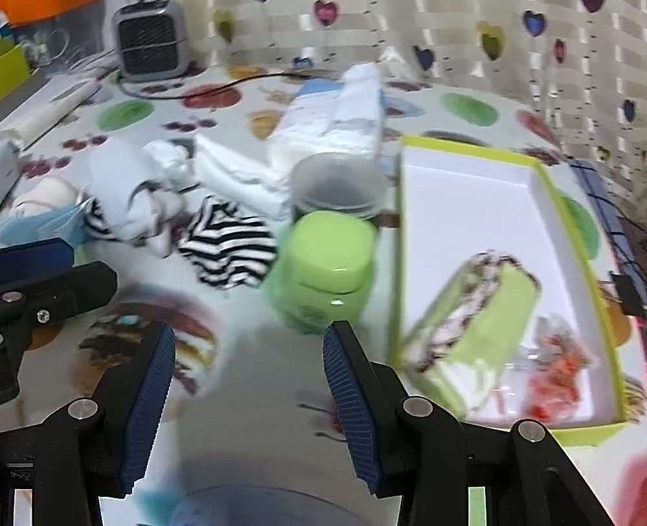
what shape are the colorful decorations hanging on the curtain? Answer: hearts
From this vantage point, how far off is the green-rimmed white tray @ (x=475, y=192)? Reply in plain English. Answer: The camera is 36.3 centimetres from the green-rimmed white tray @ (x=475, y=192).
So how much further back is the black-and-white striped cloth @ (x=226, y=251) than the green jar @ (x=326, y=270), then? Reply in plain English. Answer: Close to 4.9 centimetres.
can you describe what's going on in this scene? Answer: a robot's black and blue grippers are reaching over a table with a food-print tablecloth. there are crumpled fabrics on the left, a green container in the middle and a shallow white box with a couple of items in it on the right. a curtain with colorful hearts hangs at the back.
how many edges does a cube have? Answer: 12 edges
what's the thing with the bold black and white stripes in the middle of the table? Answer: it's a bunched-up piece of striped fabric.
What's the depth of pixel (x=222, y=438) in this frame? Reply in plain English. Answer: Roughly 19.6 centimetres.
If I'm looking through this camera, how far away is the rolled green cloth @ (x=482, y=315)? Reply in plain English. Answer: 21.5 centimetres or so.
